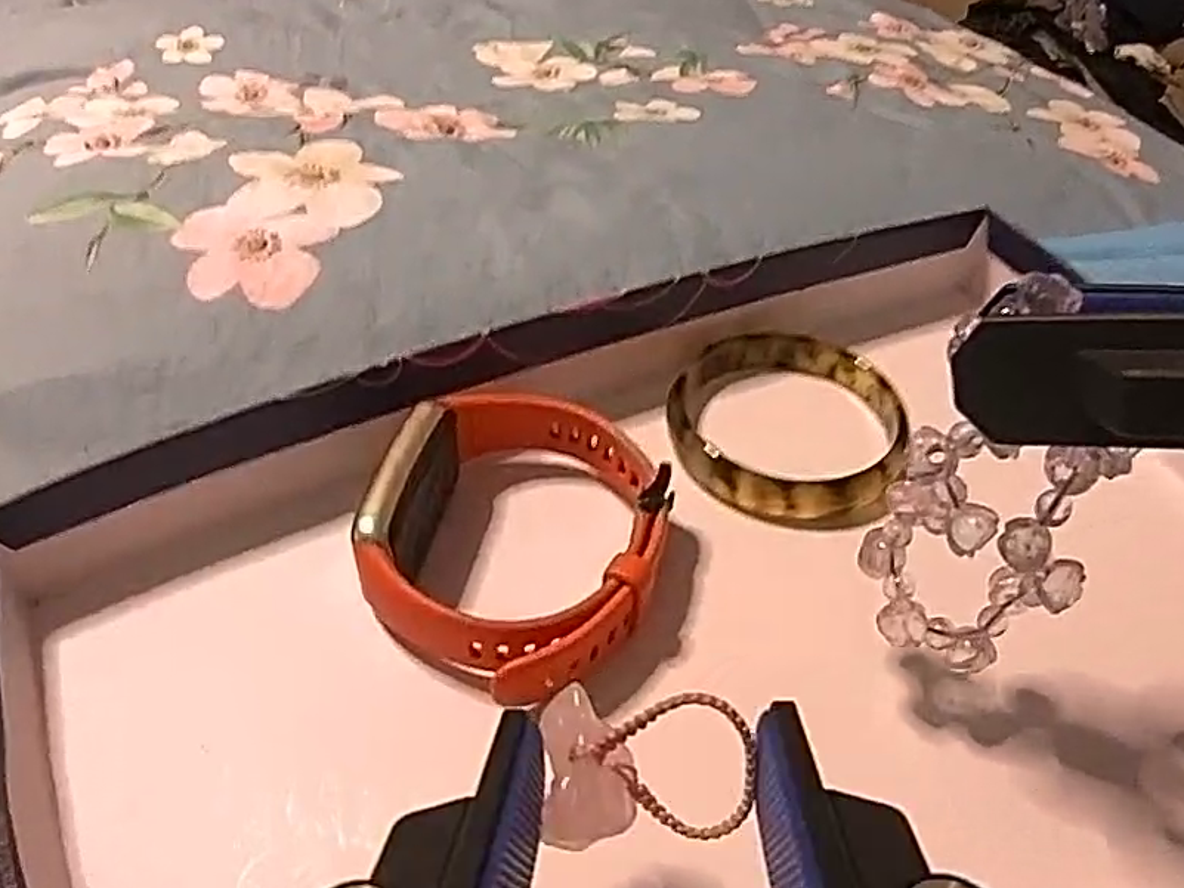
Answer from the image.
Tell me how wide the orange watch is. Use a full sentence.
The real width of the orange watch is roughly 0.061 m.
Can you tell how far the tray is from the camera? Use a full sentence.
The range from the camera to the tray is 0.163 m.
